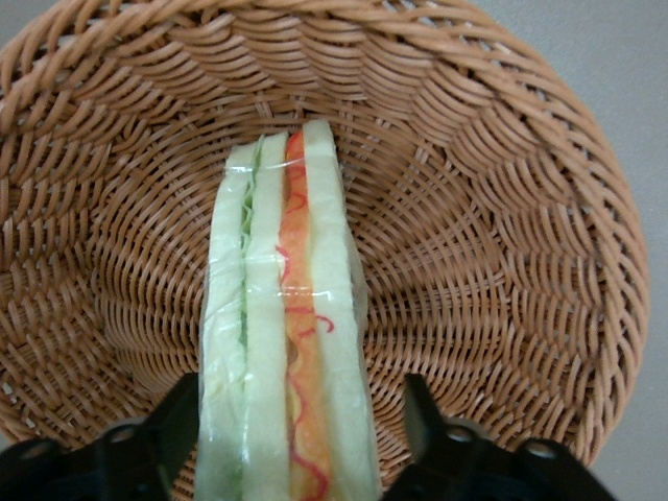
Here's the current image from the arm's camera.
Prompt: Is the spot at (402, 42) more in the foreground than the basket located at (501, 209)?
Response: Yes.

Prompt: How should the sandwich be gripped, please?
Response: Gently, without squashing the soft bread.

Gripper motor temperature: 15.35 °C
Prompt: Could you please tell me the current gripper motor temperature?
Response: 15.35 °C

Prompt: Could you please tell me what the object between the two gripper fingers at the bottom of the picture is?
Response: It is a sandwich in clear plastic wrapping.

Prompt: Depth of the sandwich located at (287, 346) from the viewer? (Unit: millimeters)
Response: 121 mm.

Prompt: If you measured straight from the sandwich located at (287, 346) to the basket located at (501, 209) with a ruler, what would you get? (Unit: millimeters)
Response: 112 mm.

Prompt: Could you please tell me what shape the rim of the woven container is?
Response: The rim of the woven container is round.

